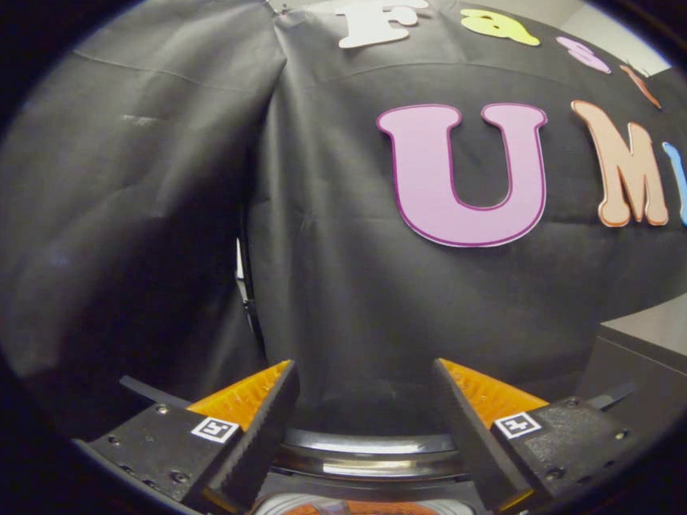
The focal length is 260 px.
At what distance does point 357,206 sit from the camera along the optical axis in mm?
367

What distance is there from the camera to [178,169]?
0.26m

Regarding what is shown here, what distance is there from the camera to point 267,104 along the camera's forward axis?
1.167 ft

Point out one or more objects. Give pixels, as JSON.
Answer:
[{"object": "washing machine", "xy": [371, 458]}]

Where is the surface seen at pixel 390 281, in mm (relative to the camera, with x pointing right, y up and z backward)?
(63, -38, -354)

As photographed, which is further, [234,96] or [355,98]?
[355,98]

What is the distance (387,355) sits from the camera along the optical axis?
1.161ft

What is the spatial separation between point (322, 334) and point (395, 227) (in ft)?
0.68

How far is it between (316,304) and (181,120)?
0.35 metres

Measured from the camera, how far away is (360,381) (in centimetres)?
36.4

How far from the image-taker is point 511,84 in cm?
27.0

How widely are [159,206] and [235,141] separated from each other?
0.16 m

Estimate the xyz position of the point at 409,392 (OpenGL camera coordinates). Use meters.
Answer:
(0.095, -0.236, -0.343)

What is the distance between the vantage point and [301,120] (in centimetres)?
37.6

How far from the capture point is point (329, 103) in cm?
37.2

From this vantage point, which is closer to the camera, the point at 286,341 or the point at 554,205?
the point at 554,205

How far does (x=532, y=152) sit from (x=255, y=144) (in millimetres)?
415
